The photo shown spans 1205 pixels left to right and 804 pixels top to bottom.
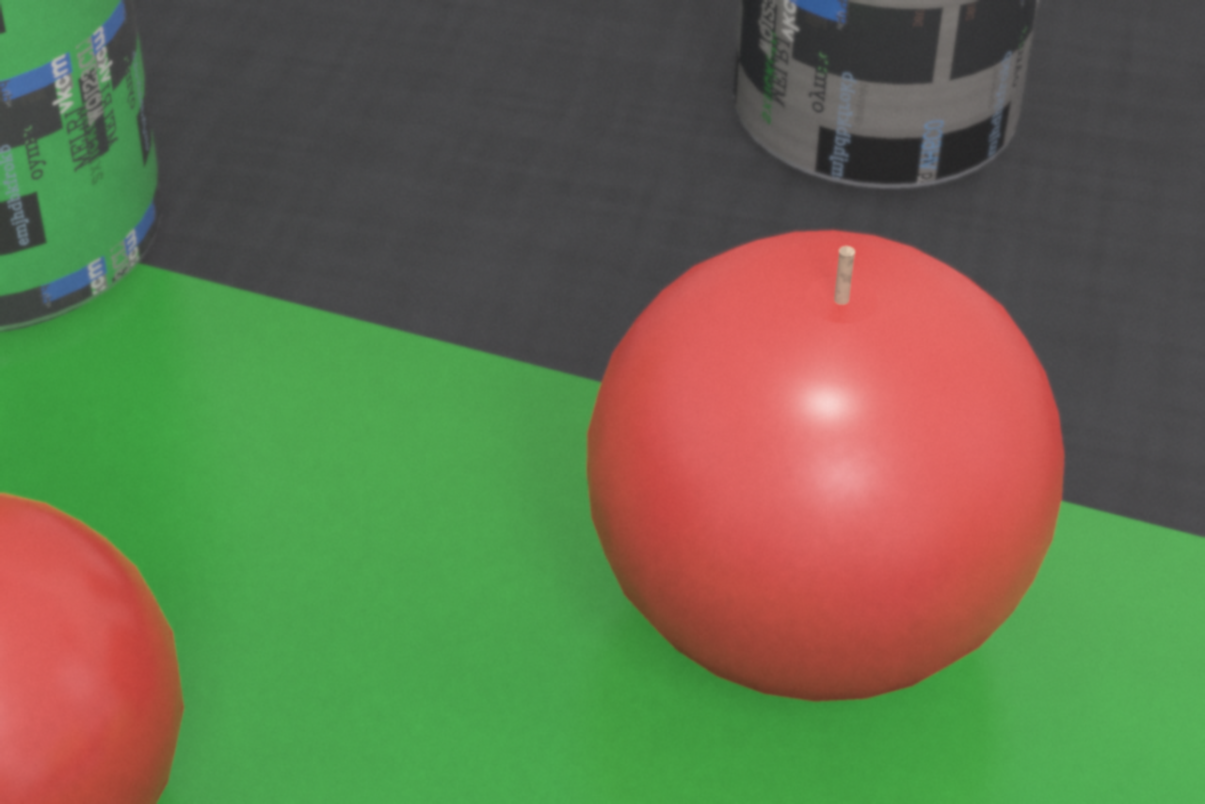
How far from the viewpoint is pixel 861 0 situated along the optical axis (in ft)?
1.590

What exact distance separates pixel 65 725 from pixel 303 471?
0.385ft

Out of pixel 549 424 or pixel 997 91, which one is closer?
pixel 549 424

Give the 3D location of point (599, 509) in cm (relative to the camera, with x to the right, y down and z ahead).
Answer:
(-0.1, 1.8, 39.4)

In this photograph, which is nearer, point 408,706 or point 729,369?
point 729,369

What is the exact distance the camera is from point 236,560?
437mm

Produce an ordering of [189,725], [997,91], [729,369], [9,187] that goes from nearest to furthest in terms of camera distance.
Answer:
[729,369], [189,725], [9,187], [997,91]

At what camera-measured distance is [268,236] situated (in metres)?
0.507

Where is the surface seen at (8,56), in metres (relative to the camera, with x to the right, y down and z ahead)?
(-0.111, -0.065, 0.436)

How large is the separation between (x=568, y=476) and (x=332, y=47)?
156mm

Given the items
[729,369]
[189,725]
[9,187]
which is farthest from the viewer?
[9,187]

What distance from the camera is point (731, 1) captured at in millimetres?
576

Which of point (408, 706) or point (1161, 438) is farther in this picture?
point (1161, 438)

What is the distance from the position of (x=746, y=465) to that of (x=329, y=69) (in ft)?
0.736

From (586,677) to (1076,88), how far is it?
0.216 metres

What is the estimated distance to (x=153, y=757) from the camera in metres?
0.361

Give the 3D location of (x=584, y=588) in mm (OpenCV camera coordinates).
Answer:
(-3, 35, 433)

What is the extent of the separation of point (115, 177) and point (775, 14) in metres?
0.144

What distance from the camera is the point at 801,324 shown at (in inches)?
14.75

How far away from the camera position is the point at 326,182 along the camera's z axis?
1.711ft

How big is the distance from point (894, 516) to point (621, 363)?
56 millimetres

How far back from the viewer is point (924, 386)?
0.369 metres

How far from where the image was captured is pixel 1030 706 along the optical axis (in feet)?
1.360
